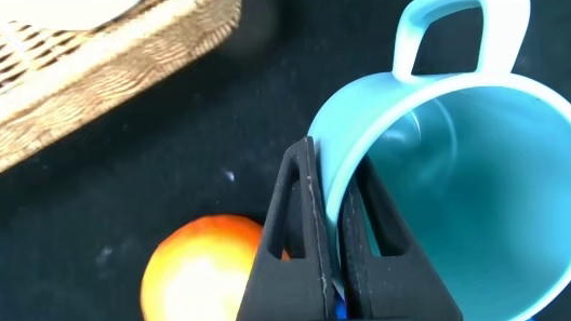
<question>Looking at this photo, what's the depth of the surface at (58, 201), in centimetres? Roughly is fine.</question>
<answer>19</answer>
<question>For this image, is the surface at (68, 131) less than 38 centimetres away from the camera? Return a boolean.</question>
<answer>True</answer>
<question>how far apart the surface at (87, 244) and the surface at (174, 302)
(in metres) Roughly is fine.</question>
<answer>0.08</answer>
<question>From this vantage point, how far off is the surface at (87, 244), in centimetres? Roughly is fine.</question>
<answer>19</answer>
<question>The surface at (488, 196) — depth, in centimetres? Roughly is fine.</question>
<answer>13</answer>
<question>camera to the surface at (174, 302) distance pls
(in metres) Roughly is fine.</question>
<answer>0.15</answer>
